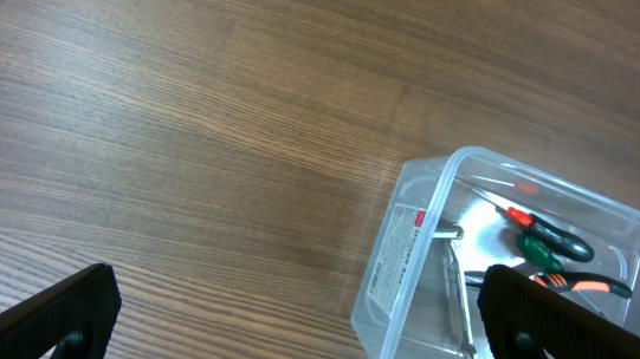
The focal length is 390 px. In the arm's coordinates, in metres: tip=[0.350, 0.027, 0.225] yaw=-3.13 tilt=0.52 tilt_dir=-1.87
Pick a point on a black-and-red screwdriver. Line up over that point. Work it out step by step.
Black-and-red screwdriver: at (566, 242)
Where the gripper would land: (251, 197)
Error right in the image: about 0.294 m
Error up in the image: about -0.042 m
Image right, in the arm's axes = (cos(yaw), sin(yaw)) = (cos(-3.13), sin(-3.13)) = (-1.000, -0.012)
Image up, in the arm's axes = (-sin(yaw), cos(yaw)) = (0.012, -1.000)
Move = error right * image right + error up * image up = 0.294 * (-1.000, -0.012) + (-0.042) * (0.012, -1.000) = (-0.295, 0.038) m
Goal = tip + move = (0.350, 0.027) + (-0.295, 0.038) = (0.055, 0.065) m
Distance to move = sqrt((-0.295)^2 + 0.038^2) = 0.297 m
Lined up already (within 0.02 m)? 0.297 >= 0.02, so no
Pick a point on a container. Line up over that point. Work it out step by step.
Container: at (432, 193)
Where the gripper would land: (251, 197)
Error right in the image: about 0.117 m
Error up in the image: about 0.011 m
Image right, in the arm's axes = (cos(yaw), sin(yaw)) = (cos(-3.13), sin(-3.13)) = (-1.000, -0.012)
Image up, in the arm's axes = (-sin(yaw), cos(yaw)) = (0.012, -1.000)
Move = error right * image right + error up * image up = 0.117 * (-1.000, -0.012) + 0.011 * (0.012, -1.000) = (-0.117, -0.012) m
Goal = tip + move = (0.350, 0.027) + (-0.117, -0.012) = (0.233, 0.015) m
Distance to move = sqrt((-0.117)^2 + (-0.012)^2) = 0.118 m
Lined up already (within 0.02 m)? 0.118 >= 0.02, so no
